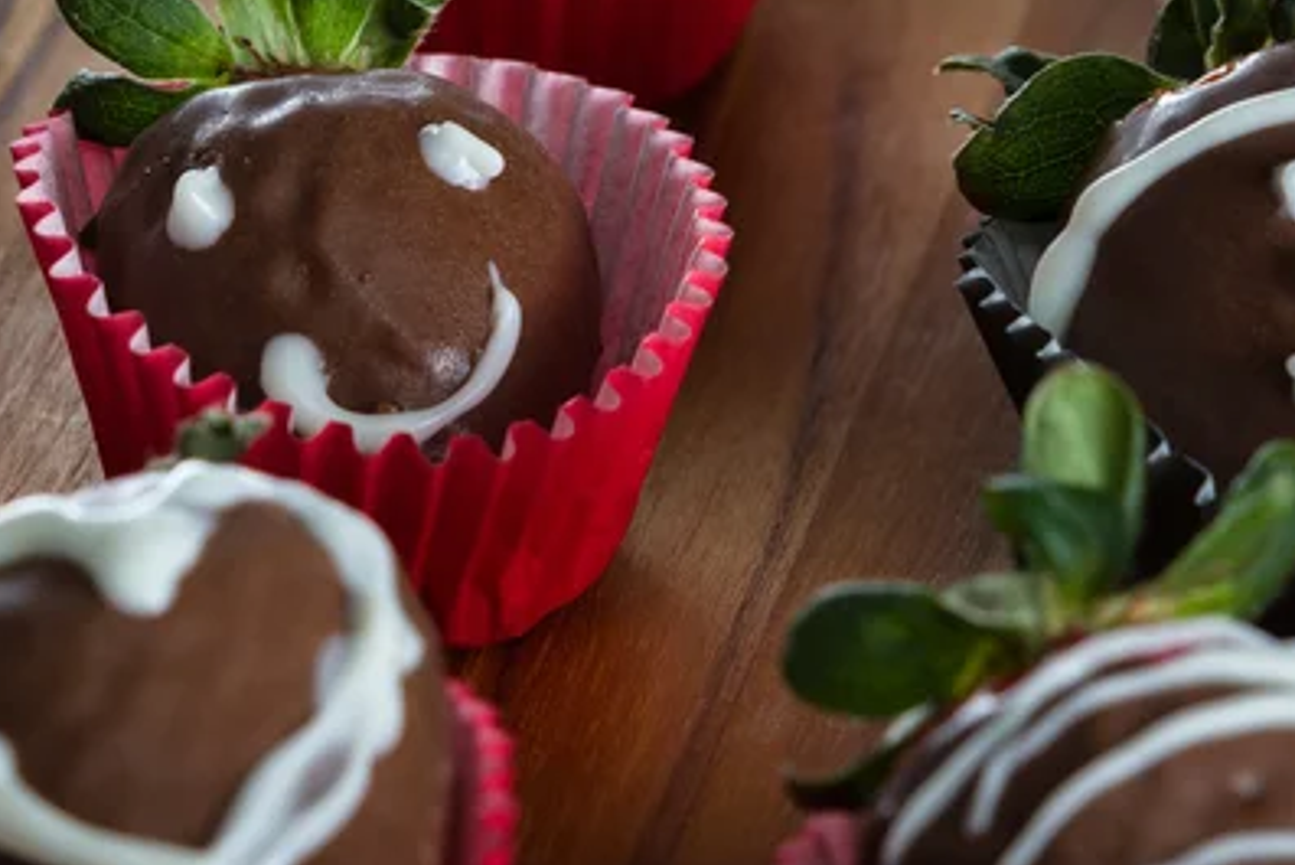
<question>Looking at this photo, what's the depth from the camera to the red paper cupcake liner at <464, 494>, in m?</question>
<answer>0.383</answer>
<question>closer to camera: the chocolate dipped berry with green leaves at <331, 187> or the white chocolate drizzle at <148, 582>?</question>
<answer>white chocolate drizzle</answer>
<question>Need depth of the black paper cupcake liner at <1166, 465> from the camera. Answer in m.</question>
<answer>0.378</answer>
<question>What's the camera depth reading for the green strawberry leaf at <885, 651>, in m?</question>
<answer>0.336</answer>
